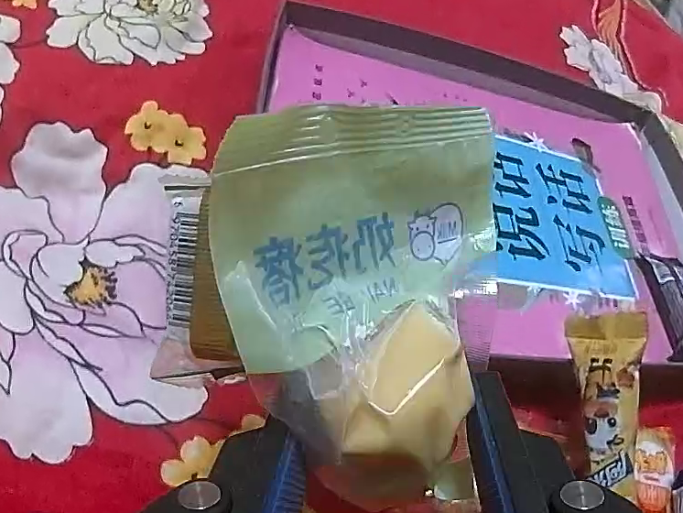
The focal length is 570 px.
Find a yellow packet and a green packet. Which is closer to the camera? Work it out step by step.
Yellow packet: at (603, 344), depth ≈ 21.7 cm
Green packet: at (344, 216), depth ≈ 10.3 cm
Comparison: 10.3 < 21.7
Closer: green packet
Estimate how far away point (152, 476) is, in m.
0.165
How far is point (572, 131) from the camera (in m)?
0.402
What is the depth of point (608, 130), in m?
0.415
